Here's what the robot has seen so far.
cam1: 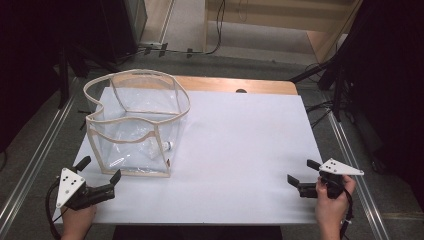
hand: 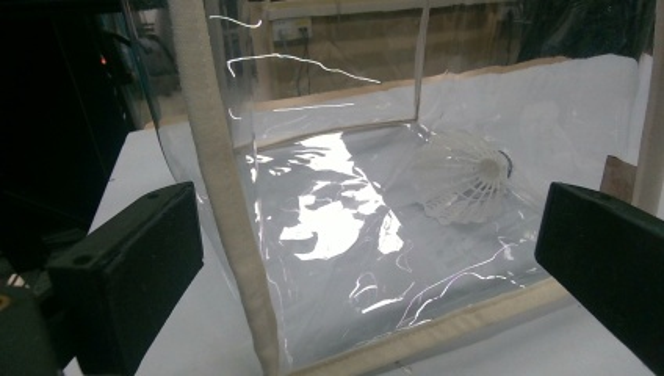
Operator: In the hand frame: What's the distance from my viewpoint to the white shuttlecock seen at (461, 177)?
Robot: It's 274mm away.
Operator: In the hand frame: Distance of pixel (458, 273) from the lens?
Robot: About 191mm.
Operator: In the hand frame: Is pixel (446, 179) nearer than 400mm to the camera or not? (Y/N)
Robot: Y
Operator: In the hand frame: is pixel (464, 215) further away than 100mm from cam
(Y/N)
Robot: Y
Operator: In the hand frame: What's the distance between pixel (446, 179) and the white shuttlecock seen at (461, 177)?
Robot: About 11mm apart.
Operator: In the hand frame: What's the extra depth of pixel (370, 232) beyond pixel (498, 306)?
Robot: The gap is 62mm.
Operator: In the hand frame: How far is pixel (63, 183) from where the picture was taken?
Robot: 1005mm.
